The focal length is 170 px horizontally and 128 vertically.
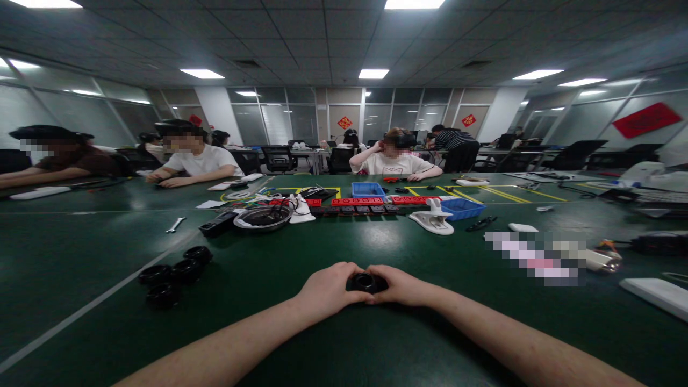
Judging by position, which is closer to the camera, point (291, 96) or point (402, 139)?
point (402, 139)

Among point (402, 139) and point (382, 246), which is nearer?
point (382, 246)

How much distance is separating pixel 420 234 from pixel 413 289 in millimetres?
261

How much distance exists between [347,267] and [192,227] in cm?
54.9

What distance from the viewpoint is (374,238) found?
471mm

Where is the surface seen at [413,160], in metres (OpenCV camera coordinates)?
(0.544, -0.359, 1.266)

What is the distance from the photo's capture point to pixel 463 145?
9.790 feet

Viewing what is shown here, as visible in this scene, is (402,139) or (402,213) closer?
(402,213)

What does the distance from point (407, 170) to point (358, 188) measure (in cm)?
65.2

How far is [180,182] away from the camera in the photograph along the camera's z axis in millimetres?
965

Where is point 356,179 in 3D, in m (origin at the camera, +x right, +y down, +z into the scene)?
(0.110, -0.163, 1.248)

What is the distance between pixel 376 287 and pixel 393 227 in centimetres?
27.7

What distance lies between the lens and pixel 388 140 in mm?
1203

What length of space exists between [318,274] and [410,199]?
1.670 feet

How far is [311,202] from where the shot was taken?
63.0 cm

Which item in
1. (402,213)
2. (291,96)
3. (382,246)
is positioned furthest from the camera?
(291,96)

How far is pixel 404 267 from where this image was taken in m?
0.370

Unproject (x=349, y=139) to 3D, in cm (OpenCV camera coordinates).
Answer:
(10.9, -104.2, 234.8)

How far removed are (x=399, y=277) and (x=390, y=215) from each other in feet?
1.122

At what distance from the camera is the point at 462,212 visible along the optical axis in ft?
1.837

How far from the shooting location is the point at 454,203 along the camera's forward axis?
2.129 ft

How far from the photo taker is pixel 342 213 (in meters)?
0.587

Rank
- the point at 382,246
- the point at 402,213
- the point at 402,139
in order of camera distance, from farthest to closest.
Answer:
the point at 402,139, the point at 402,213, the point at 382,246
